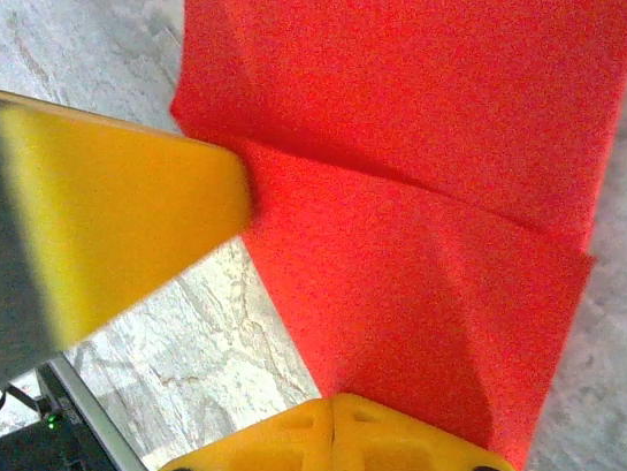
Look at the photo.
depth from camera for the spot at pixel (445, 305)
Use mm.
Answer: 66 mm
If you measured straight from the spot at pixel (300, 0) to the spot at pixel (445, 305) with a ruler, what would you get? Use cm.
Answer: 5.6 cm
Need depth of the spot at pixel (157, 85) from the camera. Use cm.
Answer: 13.0 cm
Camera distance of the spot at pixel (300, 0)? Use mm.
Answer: 77 mm
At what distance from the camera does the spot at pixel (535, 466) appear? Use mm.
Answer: 63 mm
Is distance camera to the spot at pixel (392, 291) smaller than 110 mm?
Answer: Yes
